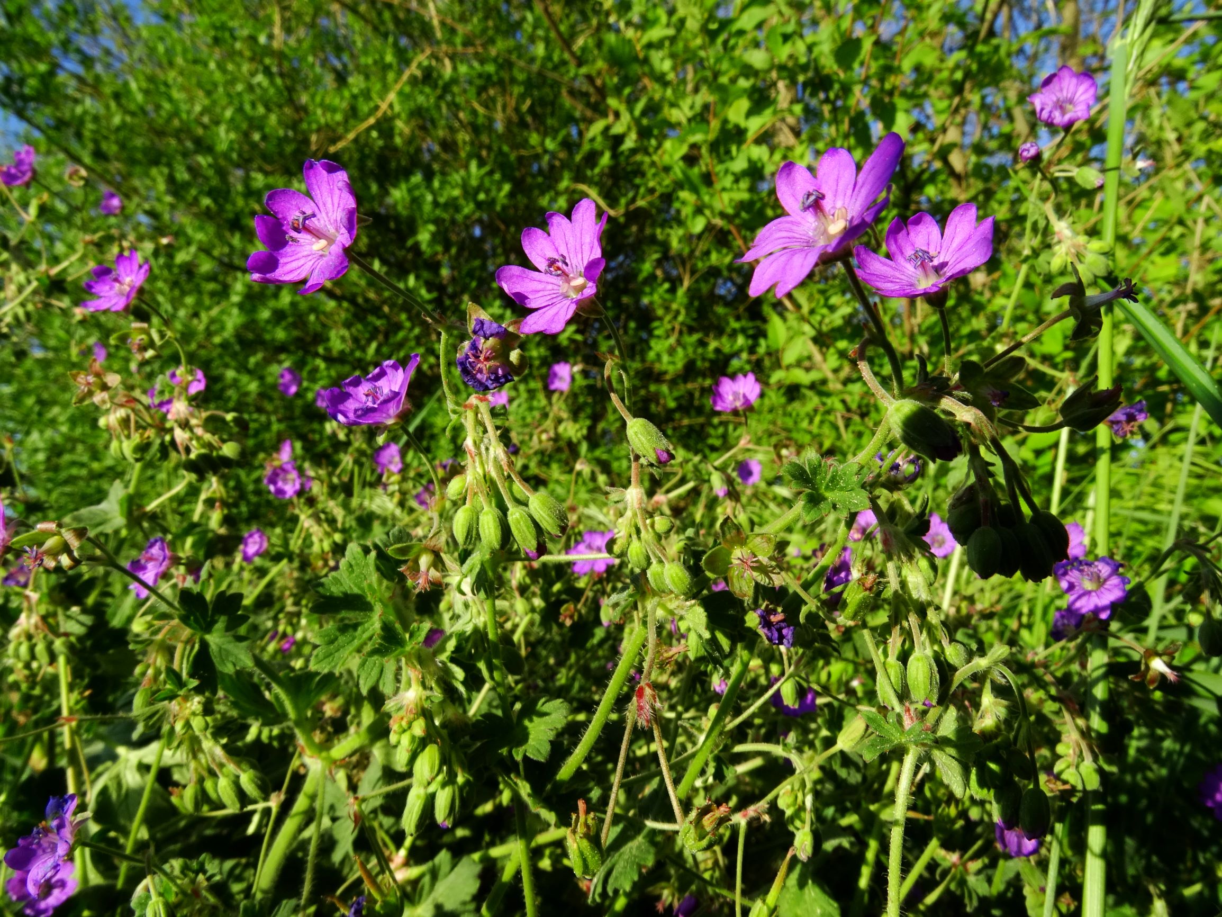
How far is the point at (998, 520) from me, looking through this camera, in cm? Return JSON.
Answer: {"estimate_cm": 9.3}
whether the green seed pod at (924, 431) is farther from the viewer than the green stem at (605, 704)
Return JSON.
Answer: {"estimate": false}
So how far away from us is the five-petaled flower at (821, 214) in this picture, in cm? Return JSON.
Answer: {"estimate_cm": 10.1}
I'm trying to figure out if the point at (39, 616) or the point at (173, 641) is closer to the camera. Which? Return JSON.
Answer: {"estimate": "point at (173, 641)"}
Looking at this photo, what's the depth of the point at (264, 708), in cm? Return JSON.
Answer: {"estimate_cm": 13.3}
For the log: distance between the green seed pod at (924, 431) and the green stem at (605, 704), in cm? Return JSON.
Answer: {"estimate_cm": 5.0}
what's the real distance the five-petaled flower at (821, 214) to the point at (173, 641)
(in cm) Return JSON.
Answer: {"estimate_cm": 10.5}
